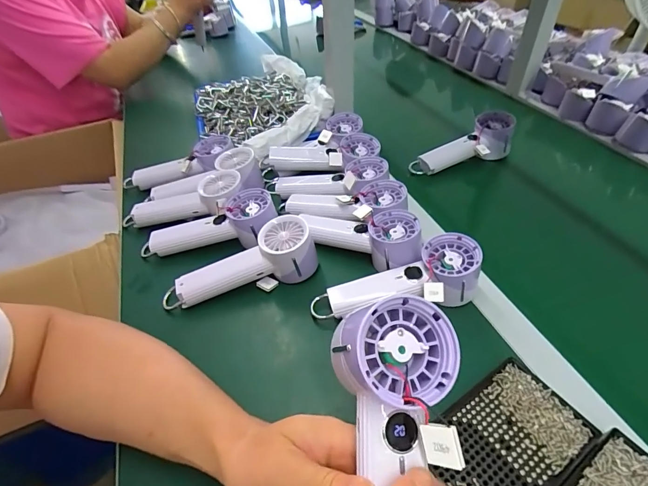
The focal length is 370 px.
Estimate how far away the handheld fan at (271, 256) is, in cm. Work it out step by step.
Edge pixels: (162, 299), (318, 263)
Real size ≈ 20.1 cm
Size in the image = sqrt((318 - 162)^2 + (299 - 263)^2) = 160 px
Depth = focal length * real size / size in the image = 370 * 20.1 / 160 = 46.5 cm
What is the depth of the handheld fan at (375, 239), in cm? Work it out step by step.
Edge pixels: (314, 241), (421, 237)
Real size ≈ 14.0 cm
Size in the image = sqrt((421 - 314)^2 + (241 - 237)^2) = 107 px
Depth = focal length * real size / size in the image = 370 * 14.0 / 107 = 48.4 cm
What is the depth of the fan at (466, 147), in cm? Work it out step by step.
Edge pixels: (408, 165), (511, 142)
Real size ≈ 18.6 cm
Size in the image = sqrt((511 - 408)^2 + (165 - 142)^2) = 106 px
Depth = focal length * real size / size in the image = 370 * 18.6 / 106 = 64.9 cm
